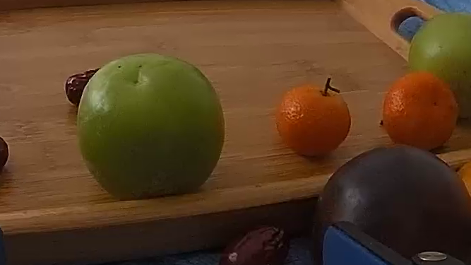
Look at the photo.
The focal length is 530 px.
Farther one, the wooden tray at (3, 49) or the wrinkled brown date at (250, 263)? That's the wooden tray.
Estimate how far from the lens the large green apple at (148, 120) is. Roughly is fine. Roughly 19 centimetres from the viewpoint.
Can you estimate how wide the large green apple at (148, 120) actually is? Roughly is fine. Looks like 5 centimetres.
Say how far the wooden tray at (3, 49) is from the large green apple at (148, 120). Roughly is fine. The distance is about 18 centimetres.
